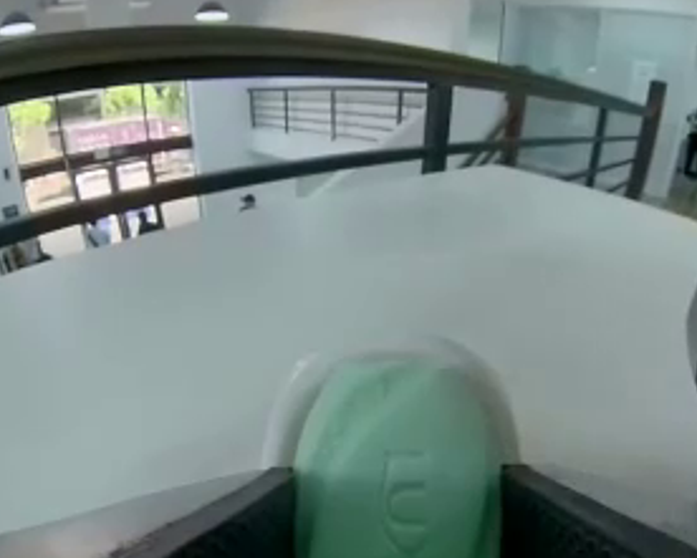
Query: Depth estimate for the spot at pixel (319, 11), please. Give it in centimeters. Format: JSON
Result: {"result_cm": 557.2}
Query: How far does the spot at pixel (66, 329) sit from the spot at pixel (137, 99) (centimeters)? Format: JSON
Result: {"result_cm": 843.3}
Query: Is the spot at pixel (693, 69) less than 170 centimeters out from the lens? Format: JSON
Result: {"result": false}
